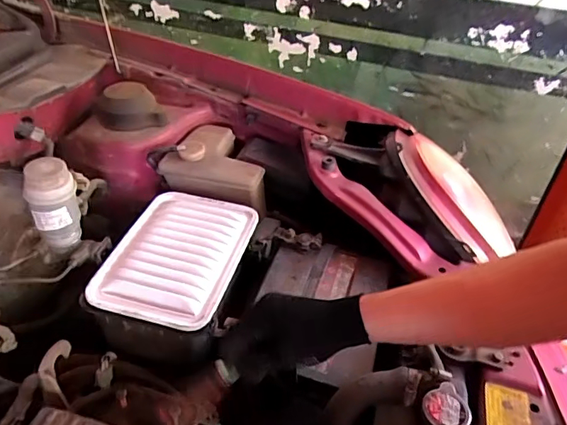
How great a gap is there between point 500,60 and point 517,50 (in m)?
0.053

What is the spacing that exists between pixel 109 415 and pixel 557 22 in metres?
1.550

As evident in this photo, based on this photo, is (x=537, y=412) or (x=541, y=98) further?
(x=541, y=98)

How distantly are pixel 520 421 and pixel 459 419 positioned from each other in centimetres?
8.0

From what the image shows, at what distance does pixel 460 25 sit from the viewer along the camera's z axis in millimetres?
1421

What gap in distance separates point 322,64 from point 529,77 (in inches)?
25.71

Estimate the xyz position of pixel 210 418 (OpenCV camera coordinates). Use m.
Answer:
(-0.081, 0.229, 0.528)

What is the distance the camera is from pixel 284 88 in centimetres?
72.4

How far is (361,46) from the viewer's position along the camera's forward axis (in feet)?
4.806

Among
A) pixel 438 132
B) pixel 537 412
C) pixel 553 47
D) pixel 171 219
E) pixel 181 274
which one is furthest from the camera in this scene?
pixel 438 132

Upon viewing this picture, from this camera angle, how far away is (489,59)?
1487mm

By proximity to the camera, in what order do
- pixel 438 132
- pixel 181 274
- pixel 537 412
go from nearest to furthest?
pixel 537 412 < pixel 181 274 < pixel 438 132

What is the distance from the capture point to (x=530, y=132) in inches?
62.37

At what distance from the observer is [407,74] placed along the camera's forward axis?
1535 mm

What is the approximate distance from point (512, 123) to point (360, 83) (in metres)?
0.520

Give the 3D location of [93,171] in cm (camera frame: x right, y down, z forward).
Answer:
(-29.7, -6.5, 74.3)

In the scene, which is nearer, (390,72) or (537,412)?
(537,412)

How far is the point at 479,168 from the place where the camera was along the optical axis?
165.8cm

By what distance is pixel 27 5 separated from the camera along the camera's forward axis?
0.788m

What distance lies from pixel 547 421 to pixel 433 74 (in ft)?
4.124

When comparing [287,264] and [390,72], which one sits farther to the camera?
[390,72]

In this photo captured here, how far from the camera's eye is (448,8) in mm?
1391

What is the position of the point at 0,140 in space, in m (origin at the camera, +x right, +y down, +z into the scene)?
(-0.386, -0.098, 0.649)
